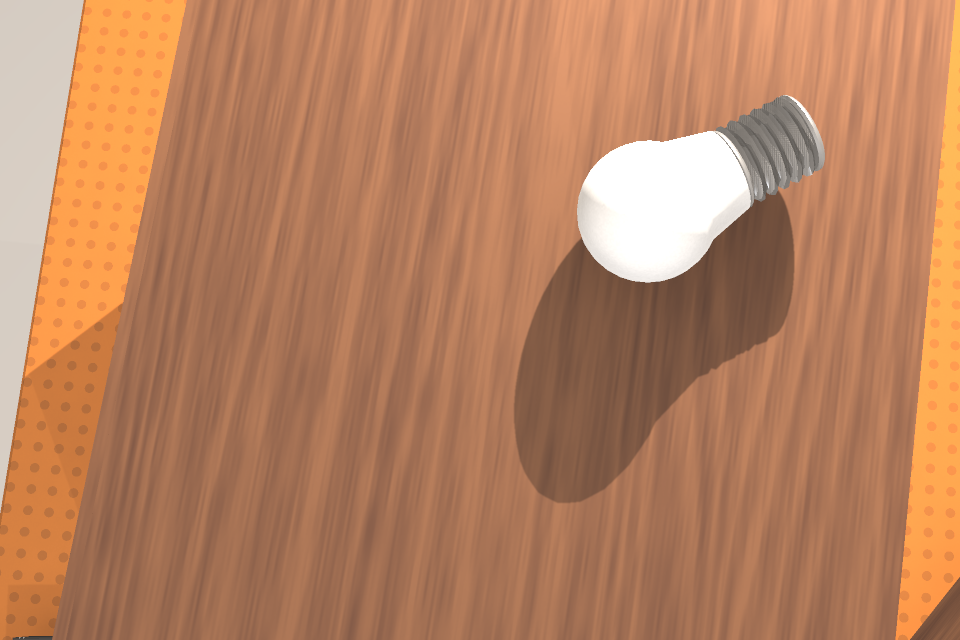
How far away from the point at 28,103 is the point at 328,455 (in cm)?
119.3

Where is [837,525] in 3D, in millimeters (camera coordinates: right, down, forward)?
(106, 61, 415)

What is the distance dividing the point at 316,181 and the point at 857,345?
0.572ft

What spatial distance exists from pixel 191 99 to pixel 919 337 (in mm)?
238

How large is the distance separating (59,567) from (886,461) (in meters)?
0.462

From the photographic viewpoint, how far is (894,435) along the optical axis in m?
0.420

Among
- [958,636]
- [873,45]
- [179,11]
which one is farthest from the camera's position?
[179,11]

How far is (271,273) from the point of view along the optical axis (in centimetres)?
43.1

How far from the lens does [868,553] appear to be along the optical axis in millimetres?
413

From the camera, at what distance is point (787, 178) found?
0.411 m

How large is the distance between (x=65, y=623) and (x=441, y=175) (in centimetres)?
17.6

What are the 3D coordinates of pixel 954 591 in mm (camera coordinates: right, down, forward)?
(240, 137, 705)

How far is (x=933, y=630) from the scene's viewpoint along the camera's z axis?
68.6 centimetres

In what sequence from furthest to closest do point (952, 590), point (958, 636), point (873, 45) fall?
point (952, 590), point (958, 636), point (873, 45)

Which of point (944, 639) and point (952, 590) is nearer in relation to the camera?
point (944, 639)

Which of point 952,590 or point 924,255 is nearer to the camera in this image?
point 924,255

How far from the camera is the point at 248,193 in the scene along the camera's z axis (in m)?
0.436

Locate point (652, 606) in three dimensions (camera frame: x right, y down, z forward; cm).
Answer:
(5.1, 8.4, 41.0)

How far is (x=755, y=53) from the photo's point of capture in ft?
1.459

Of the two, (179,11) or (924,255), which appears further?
(179,11)

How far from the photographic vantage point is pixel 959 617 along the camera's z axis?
2.183 feet

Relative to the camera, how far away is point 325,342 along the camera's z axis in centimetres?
42.6

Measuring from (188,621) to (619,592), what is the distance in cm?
12.7
